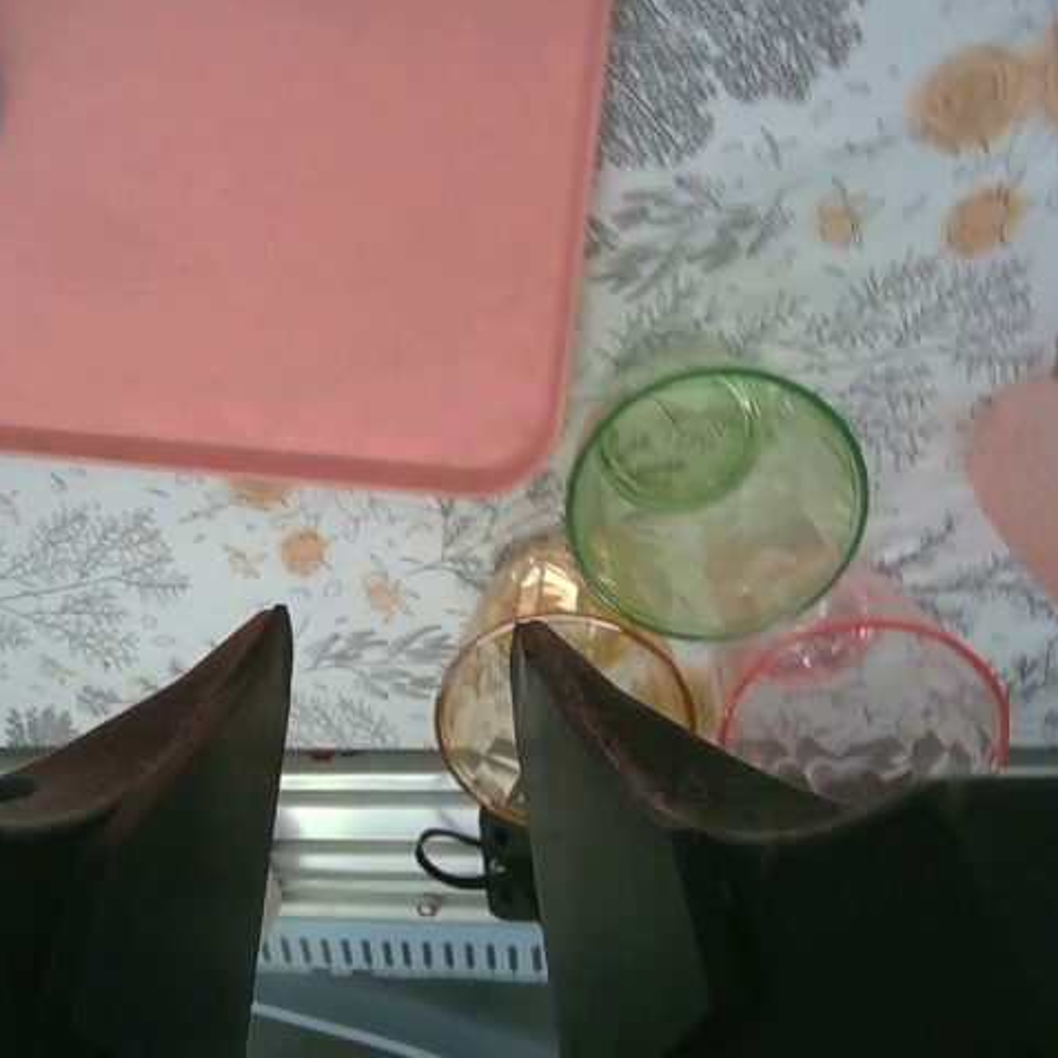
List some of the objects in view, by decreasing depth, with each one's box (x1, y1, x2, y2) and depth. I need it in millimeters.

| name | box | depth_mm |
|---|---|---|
| clear plastic cup | [435, 537, 710, 825] | 303 |
| clear plastic cup | [714, 570, 1009, 807] | 267 |

